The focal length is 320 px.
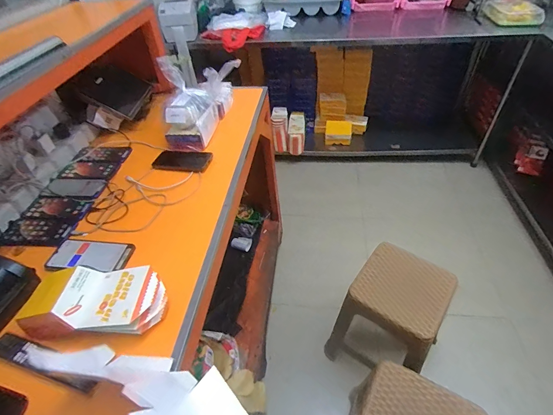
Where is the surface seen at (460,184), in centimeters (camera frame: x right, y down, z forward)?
(108.8, -13.6, 184.2)

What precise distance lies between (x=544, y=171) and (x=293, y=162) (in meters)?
1.426

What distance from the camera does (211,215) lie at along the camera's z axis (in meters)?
0.806

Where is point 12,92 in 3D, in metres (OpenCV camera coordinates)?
(-0.494, -0.216, 0.606)

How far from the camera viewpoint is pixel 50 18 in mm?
885

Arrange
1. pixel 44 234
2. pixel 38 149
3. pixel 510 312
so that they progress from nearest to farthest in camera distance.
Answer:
pixel 44 234 < pixel 38 149 < pixel 510 312

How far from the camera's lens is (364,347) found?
51.06 inches

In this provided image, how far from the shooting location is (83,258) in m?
0.654

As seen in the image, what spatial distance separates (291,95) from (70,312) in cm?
178.4

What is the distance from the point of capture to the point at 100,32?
79.2cm

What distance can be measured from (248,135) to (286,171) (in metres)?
1.164

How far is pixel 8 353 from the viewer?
1.758ft

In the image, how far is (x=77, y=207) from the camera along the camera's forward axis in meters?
0.793

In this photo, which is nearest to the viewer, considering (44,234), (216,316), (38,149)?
(44,234)

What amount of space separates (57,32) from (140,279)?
77.3 centimetres

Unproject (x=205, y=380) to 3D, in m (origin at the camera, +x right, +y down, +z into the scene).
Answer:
(-0.104, 0.255, 0.471)

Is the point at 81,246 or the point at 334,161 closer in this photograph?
the point at 81,246

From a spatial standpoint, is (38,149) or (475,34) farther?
(475,34)

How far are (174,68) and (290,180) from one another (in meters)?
1.308

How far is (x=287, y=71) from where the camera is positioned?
1.927m

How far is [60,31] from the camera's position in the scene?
2.930 ft

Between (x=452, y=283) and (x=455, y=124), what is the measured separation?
1.517 m

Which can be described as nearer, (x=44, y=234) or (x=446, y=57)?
(x=44, y=234)
